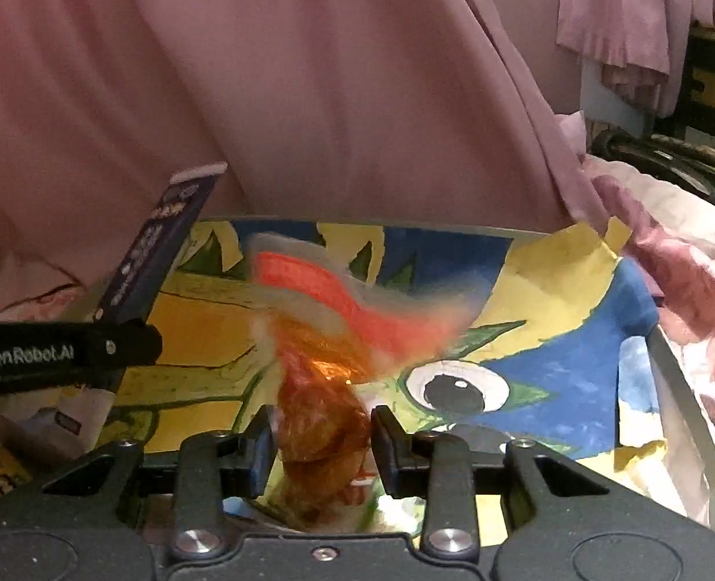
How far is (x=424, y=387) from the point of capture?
0.722 ft

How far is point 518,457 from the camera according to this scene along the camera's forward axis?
0.267 feet

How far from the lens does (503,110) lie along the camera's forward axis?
319 millimetres

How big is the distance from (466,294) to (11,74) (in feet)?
1.407

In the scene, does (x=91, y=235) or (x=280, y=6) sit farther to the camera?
(x=91, y=235)

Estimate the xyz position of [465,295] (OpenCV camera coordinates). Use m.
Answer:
(0.076, 0.003, 0.298)

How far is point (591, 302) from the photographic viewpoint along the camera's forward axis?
262 mm

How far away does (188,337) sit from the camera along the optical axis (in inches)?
10.40

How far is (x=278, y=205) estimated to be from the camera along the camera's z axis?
0.399 m

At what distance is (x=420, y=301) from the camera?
0.965 feet

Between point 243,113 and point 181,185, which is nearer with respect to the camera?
point 181,185

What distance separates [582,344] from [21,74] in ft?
1.609

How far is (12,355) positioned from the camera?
0.081m

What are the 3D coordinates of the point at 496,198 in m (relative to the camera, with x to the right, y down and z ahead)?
(0.126, -0.083, 0.372)

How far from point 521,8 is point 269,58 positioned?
0.384m

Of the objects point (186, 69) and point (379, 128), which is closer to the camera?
point (186, 69)

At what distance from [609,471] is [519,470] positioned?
0.126 meters

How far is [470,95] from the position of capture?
0.328m

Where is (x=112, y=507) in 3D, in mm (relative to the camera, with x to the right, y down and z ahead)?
(-40, 36, 57)

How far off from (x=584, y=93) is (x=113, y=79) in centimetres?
63.7

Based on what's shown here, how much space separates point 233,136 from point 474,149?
211 millimetres
